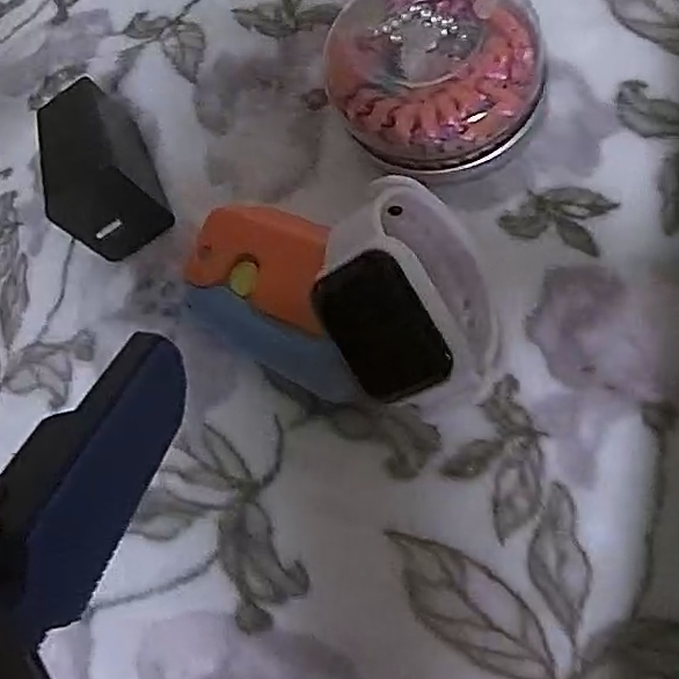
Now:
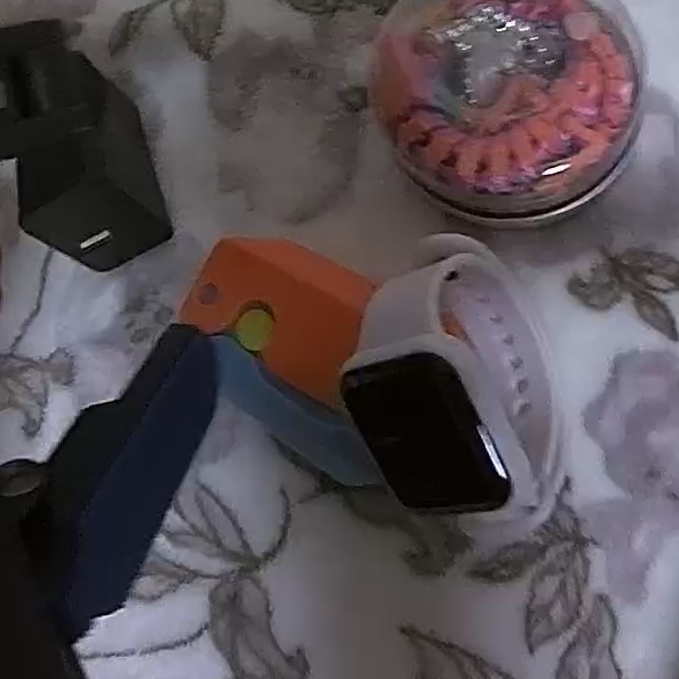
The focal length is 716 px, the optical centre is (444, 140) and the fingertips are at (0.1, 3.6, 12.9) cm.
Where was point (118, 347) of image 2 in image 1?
[131, 319]
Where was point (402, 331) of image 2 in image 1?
[355, 242]
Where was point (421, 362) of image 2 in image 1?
[371, 260]
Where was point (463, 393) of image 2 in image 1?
[406, 281]
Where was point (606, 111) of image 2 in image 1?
[514, 74]
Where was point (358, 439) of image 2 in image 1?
[333, 350]
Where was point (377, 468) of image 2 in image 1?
[349, 371]
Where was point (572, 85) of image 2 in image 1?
[486, 57]
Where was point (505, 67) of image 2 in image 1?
[430, 49]
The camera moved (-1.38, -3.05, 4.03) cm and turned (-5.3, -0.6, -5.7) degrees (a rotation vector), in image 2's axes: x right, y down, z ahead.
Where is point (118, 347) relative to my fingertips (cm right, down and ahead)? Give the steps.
Match in image 1: (131, 319)
Lens distortion: significant, but it mostly cancels in the depth
Without the rotation = (131, 319) rotated by (5.3, 0.6, 5.7) degrees = (132, 219)
Disparity in y = 219 - 347 = -128 px
Pixels from centre = 219 - 140 = 79 px
Depth = (focal length * move down - pixels from centre * move ahead) / disparity = (716 * (-3.05) - 79 * 4.03) / (-128) = (-2183.8 - 318.37) / (-128) = -2502.17 / (-128) = 19.5 cm
Right of the camera ≈ -9.9 cm
Down from the camera ≈ 6.3 cm
Offset = (right, down, depth) - fingertips = (-9.9, 6.3, 19.5) - (0.1, 3.6, 12.9) = (-10.0, 2.7, 6.6) cm
Between the fingers? no
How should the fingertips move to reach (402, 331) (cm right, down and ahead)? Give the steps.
Match in image 1: (355, 242)
Lens distortion: small
Without the rotation = (355, 242) rotated by (5.3, 0.6, 5.7) degrees = (357, 166)
Disparity in y = 166 - 331 = -165 px
Pixels from centre = 166 - 140 = 26 px
Depth = (focal length * move down - pixels from centre * move ahead) / disparity = (716 * (-3.05) - 26 * 4.03) / (-165) = (-2183.8 - 104.78) / (-165) = -2288.58 / (-165) = 13.9 cm
Right of the camera = (x - centre x) * depth / focal length = (402 - 444) * 13.9 / 716 = -0.8 cm
Down from the camera = (y - centre y) * depth / focal length = (331 - 140) * 13.9 / 716 = 3.7 cm
Offset = (right, down, depth) - fingertips = (-0.8, 3.7, 13.9) - (0.1, 3.6, 12.9) = (-0.9, 0.1, 1.0) cm
Between the fingers? maybe
